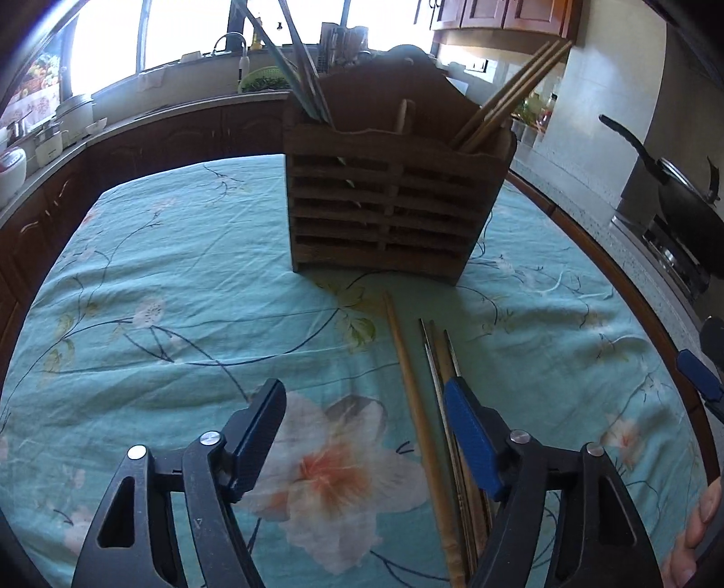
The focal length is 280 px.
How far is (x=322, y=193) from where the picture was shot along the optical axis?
17.0cm

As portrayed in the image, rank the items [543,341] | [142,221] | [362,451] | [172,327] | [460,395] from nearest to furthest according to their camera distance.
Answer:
[460,395], [362,451], [172,327], [543,341], [142,221]

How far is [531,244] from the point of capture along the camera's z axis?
0.314 m

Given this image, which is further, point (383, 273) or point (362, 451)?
point (383, 273)

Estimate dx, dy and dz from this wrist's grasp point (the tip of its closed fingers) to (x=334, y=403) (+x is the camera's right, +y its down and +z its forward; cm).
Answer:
(-1.7, 1.8, 2.2)

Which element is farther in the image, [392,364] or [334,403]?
[392,364]

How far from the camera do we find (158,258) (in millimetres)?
209

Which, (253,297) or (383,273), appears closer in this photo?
(253,297)

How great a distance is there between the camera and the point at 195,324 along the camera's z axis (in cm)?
17.1

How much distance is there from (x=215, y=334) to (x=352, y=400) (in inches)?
3.98

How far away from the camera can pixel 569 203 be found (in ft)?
1.225

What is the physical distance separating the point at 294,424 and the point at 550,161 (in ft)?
3.100

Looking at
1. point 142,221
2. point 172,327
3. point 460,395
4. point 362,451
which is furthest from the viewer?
point 142,221

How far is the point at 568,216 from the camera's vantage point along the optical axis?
388mm

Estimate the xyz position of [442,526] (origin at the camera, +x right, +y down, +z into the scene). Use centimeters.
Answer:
(4.0, 11.1, 10.9)

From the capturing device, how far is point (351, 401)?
0.507 ft

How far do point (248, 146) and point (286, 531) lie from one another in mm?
1236

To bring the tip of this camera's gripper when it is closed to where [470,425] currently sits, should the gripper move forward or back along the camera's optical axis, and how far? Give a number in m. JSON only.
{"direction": "back", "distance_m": 0.044}

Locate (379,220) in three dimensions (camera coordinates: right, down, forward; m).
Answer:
(0.010, -0.061, 0.187)

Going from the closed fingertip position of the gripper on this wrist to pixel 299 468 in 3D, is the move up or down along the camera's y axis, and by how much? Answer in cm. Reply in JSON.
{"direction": "down", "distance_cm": 4.7}

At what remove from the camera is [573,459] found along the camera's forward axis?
0.200ft

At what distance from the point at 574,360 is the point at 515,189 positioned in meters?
0.401

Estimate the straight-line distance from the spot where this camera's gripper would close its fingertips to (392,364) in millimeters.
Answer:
48

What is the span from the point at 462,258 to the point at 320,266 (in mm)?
115

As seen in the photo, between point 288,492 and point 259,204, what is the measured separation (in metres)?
0.278

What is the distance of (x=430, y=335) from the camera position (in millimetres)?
192

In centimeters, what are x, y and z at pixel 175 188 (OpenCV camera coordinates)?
(-26.5, -16.9, 29.9)
